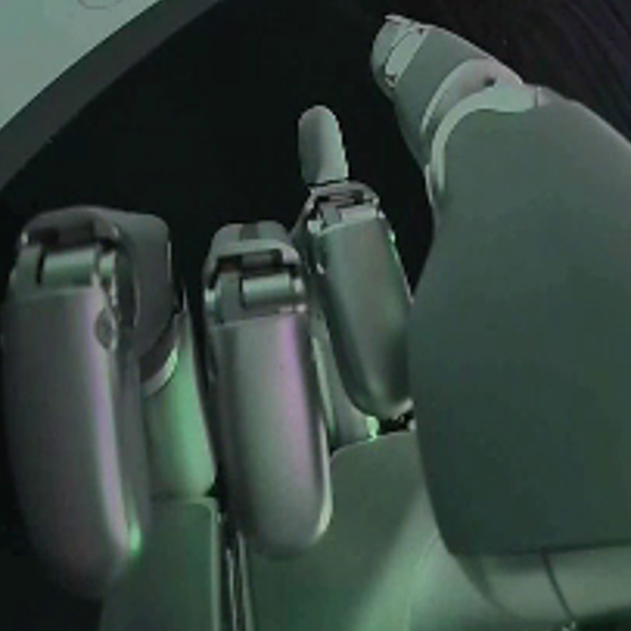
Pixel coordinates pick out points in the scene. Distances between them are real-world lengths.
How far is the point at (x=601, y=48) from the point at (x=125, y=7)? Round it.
1.88 m
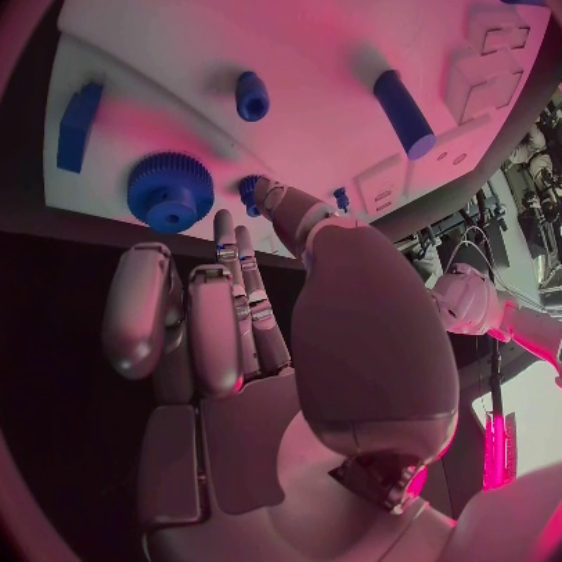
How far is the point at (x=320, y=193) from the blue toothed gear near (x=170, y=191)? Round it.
0.15 m
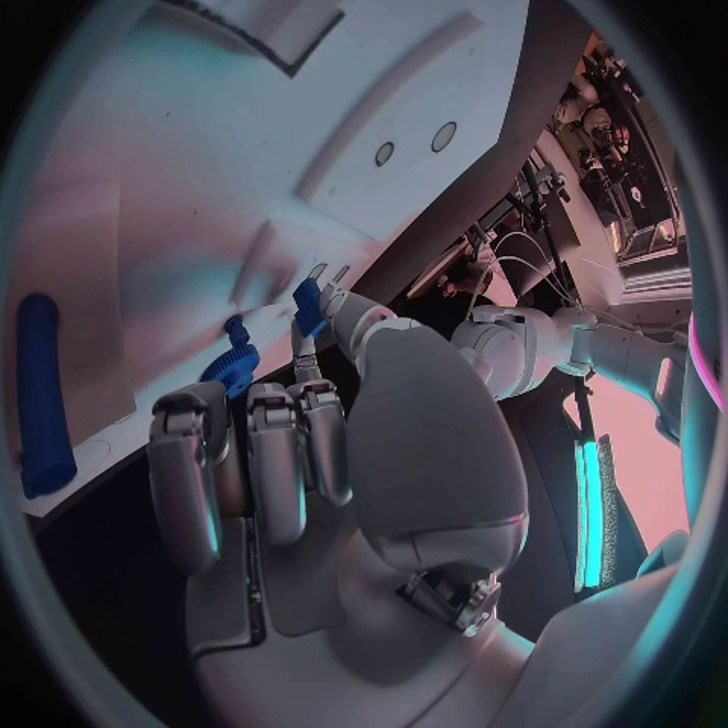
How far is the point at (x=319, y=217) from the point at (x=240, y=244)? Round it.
0.05 m
